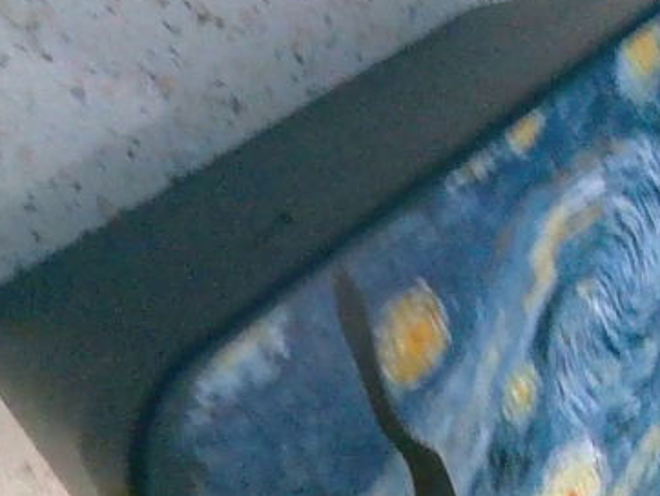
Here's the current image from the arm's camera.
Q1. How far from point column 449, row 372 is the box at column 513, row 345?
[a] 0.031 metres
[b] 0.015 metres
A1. b

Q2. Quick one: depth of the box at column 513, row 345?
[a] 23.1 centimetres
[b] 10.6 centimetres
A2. b

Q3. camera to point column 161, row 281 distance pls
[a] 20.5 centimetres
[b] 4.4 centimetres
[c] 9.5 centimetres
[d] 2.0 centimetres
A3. c

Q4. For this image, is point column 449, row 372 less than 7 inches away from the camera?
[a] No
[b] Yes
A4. b

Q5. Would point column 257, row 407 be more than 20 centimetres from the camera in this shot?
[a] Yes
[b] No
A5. b

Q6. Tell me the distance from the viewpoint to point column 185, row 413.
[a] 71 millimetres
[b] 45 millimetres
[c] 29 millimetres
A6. a

